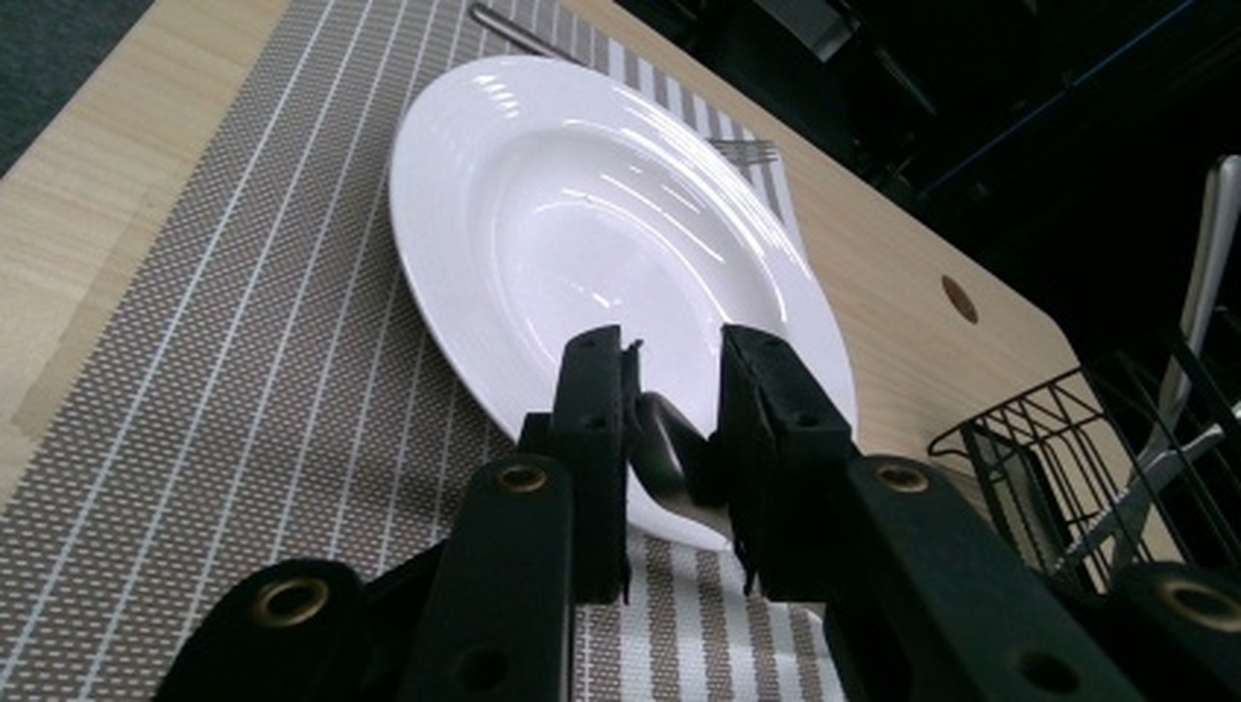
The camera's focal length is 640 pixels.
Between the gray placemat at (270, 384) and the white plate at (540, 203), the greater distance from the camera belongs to the white plate.
